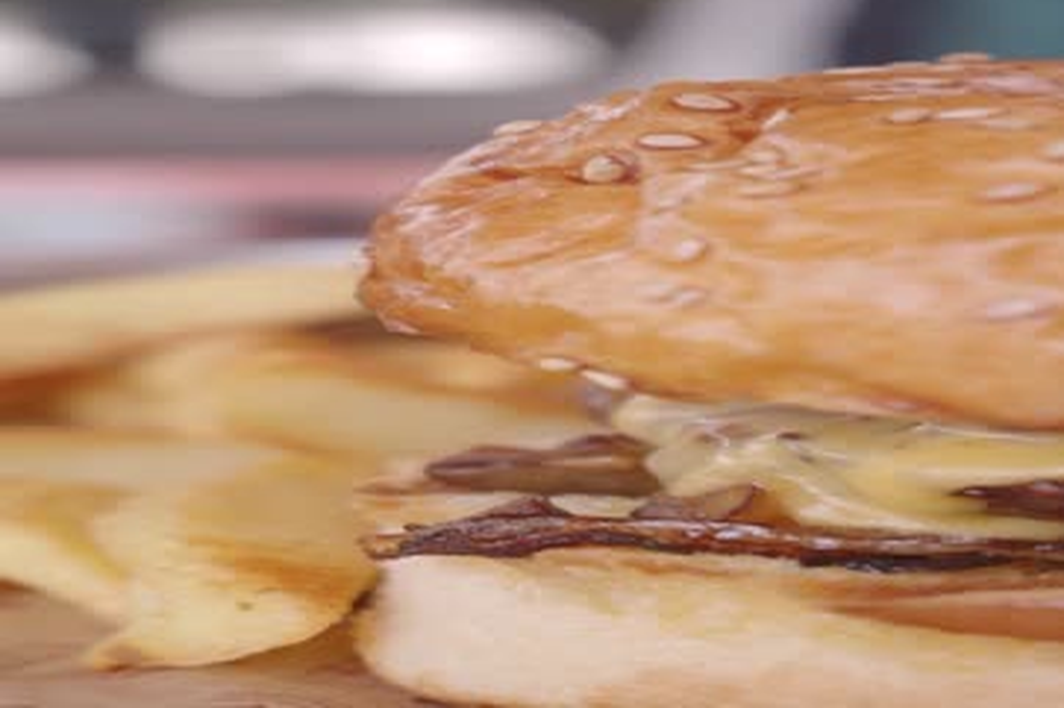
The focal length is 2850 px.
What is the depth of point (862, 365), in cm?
17.5
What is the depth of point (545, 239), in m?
0.185
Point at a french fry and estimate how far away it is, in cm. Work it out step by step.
Position in the image: (233, 565)
Edges: (89, 653), (354, 521)
Size in the image = √((354 − 89)² + (653 − 521)²) = 296 px
Real size ≈ 2.1 cm
Depth = focal length × real size / size in the image = 2850 × 2.1 / 296 = 20.2 cm
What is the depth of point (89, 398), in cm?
24.9
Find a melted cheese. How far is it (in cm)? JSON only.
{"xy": [871, 462], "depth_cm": 18.4}
